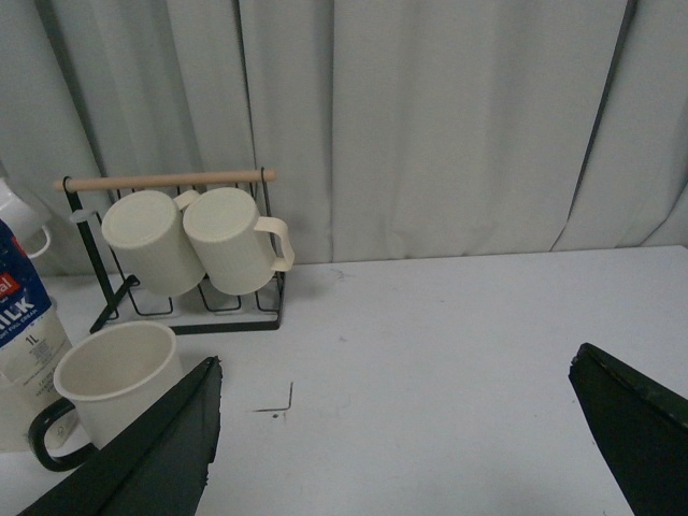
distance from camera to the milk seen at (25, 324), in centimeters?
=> 33.5cm.
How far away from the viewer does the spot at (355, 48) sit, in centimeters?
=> The spot at (355, 48) sits about 46.7cm away.
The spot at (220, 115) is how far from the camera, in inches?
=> About 19.2in from the camera.
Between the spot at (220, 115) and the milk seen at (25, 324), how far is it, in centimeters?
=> About 28.8cm, straight-line.
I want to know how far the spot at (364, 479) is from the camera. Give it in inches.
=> Depth: 13.8in.
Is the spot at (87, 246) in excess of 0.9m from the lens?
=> no
